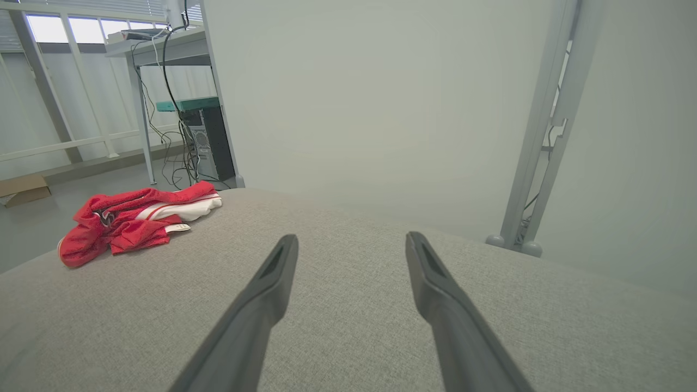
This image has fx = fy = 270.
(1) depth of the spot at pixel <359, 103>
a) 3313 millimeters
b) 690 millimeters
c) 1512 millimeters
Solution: b) 690 millimeters
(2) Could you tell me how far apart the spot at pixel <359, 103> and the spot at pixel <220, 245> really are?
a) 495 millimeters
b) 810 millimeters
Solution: a) 495 millimeters
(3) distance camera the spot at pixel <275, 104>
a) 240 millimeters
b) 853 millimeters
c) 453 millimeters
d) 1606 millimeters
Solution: b) 853 millimeters
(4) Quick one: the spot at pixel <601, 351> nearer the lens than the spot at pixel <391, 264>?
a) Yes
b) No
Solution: a) Yes
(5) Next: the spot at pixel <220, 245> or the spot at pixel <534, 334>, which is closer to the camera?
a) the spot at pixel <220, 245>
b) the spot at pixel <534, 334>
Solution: b) the spot at pixel <534, 334>
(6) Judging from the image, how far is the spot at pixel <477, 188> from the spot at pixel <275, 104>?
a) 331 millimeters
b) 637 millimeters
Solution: b) 637 millimeters
